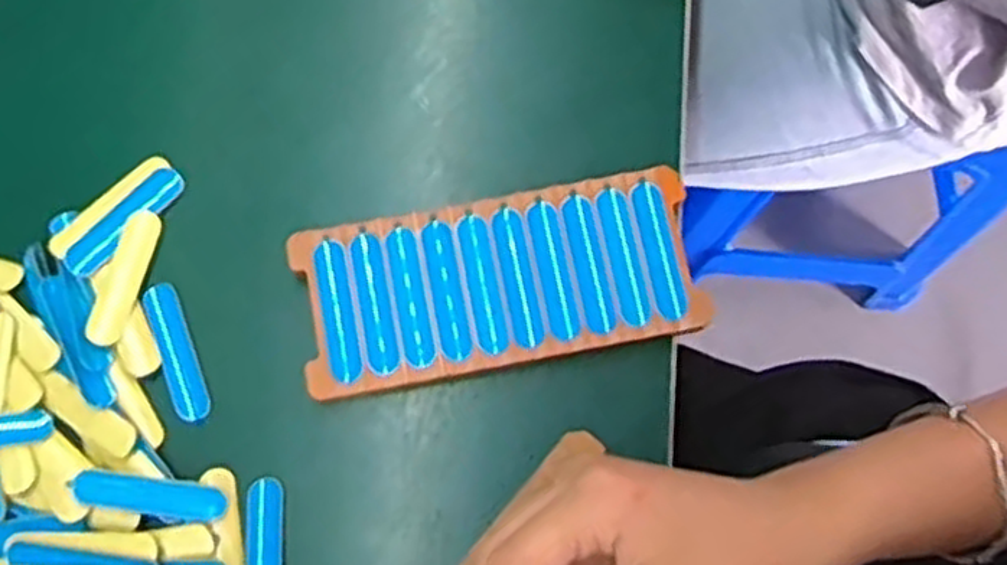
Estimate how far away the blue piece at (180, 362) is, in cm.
41.5
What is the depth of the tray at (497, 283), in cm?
41.7
